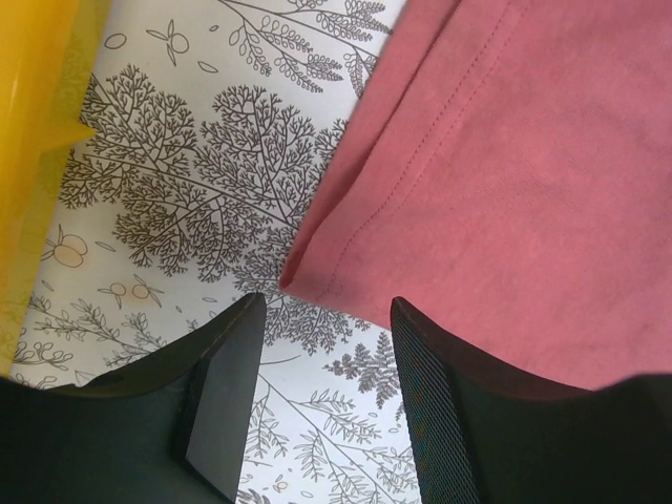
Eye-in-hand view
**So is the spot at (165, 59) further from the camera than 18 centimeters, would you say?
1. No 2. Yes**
1

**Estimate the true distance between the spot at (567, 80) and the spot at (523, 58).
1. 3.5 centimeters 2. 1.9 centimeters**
2

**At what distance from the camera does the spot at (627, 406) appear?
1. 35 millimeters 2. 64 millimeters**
1

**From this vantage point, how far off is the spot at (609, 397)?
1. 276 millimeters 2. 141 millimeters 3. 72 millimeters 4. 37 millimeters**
4

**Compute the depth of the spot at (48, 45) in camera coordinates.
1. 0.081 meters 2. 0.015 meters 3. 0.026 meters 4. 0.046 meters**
1

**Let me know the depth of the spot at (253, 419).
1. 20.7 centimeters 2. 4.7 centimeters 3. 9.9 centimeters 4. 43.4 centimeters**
1

